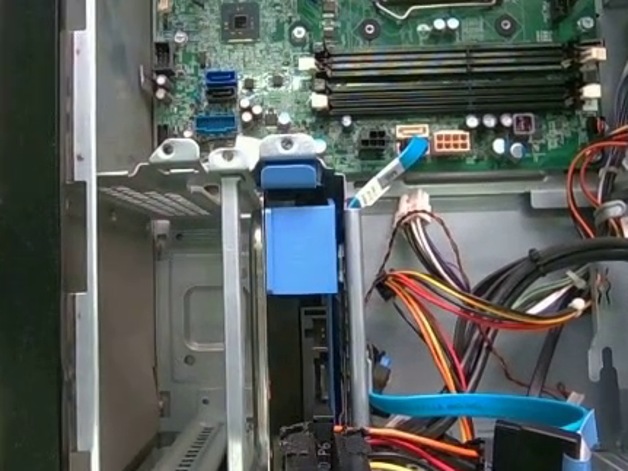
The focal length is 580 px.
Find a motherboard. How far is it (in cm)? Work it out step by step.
Location: (364, 15)
Endpoints: (156, 26), (595, 26)
Size in the image = 595 - 156 = 439 px
Real size ~ 24.7 cm
Distance from the camera = focal length * real size / size in the image = 580 * 24.7 / 439 = 32.6 cm
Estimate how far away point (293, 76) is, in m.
0.32
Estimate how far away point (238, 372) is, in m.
0.18
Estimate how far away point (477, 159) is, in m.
0.32
